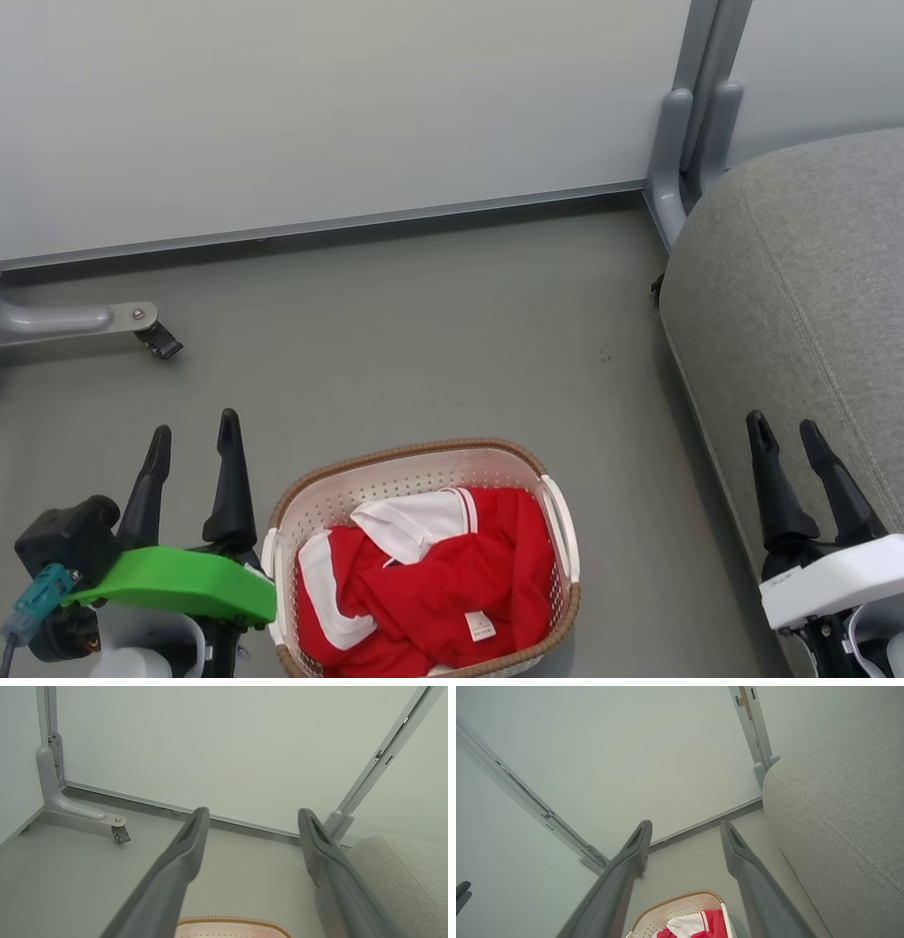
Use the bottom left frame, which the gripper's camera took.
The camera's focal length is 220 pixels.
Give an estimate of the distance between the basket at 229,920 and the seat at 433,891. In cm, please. About 43.5 centimetres
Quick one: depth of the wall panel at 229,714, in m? About 0.618 metres
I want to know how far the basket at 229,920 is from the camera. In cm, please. About 45.4 centimetres
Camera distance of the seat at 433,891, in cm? About 42.0 centimetres
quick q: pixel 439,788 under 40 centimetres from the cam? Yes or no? No
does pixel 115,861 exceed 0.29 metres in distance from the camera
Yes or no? Yes
